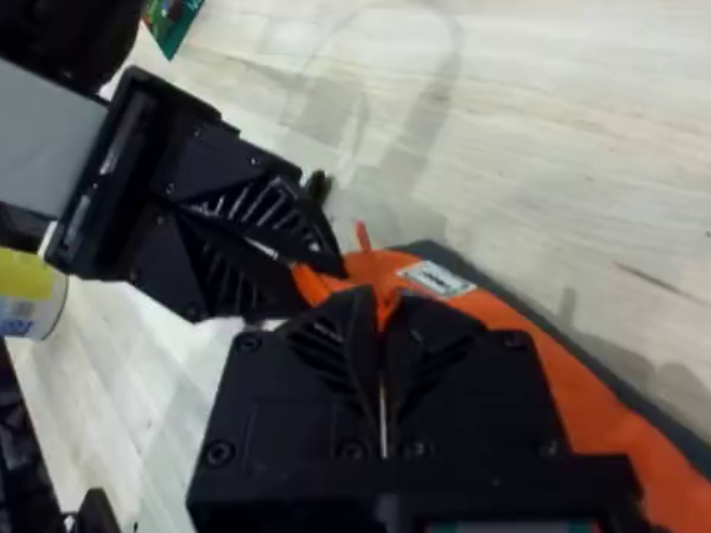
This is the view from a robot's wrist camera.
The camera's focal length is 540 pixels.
From where the picture was taken, point <671, 104> is about 24.6 centimetres away.
The z-distance from the camera to point <528, 471> is 10.1 centimetres.
A string stretched from point <221, 338> to point <528, 471> would measure 38.1 centimetres.
The z-distance from the camera to point <646, 51> is 26.0 centimetres.
The depth of point <24, 136> is 23.5 centimetres.
From the camera's viewpoint, the farther of point <295, 504> and point <221, 338> is point <221, 338>.
